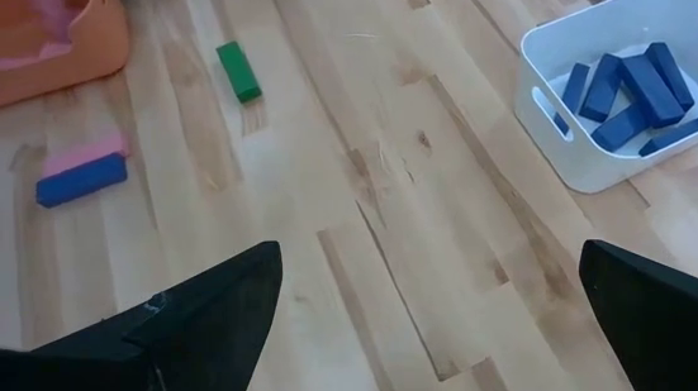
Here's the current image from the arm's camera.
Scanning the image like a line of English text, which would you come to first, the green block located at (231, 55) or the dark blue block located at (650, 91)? the green block
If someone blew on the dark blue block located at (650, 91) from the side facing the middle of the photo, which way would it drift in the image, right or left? right
